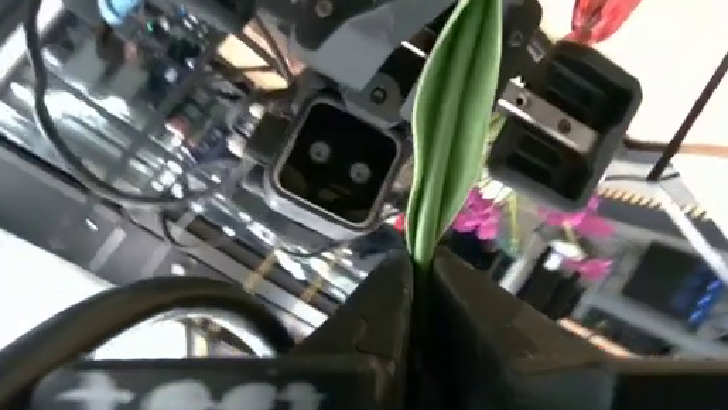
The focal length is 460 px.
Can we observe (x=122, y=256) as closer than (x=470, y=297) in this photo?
No

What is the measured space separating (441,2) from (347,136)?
0.087 meters

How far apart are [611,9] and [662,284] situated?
329.9cm

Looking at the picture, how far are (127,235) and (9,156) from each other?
3.565 feet

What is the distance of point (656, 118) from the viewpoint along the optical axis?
617 millimetres

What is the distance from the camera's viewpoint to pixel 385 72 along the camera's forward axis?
0.169 metres

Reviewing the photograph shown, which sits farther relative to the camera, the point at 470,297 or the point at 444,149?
the point at 444,149

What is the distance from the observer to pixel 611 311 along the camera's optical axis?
3462 millimetres

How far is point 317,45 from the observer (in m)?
0.143

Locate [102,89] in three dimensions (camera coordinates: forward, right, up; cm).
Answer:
(319.3, -180.9, 80.0)

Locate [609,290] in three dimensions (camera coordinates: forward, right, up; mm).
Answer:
(3533, 1937, -672)

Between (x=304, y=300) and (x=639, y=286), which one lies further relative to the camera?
(x=304, y=300)

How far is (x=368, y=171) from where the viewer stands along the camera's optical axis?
7.47 inches

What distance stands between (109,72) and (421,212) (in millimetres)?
3667

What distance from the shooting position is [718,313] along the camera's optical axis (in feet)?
9.740

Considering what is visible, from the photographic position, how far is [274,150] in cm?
18.2

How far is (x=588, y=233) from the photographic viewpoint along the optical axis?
1.271 ft
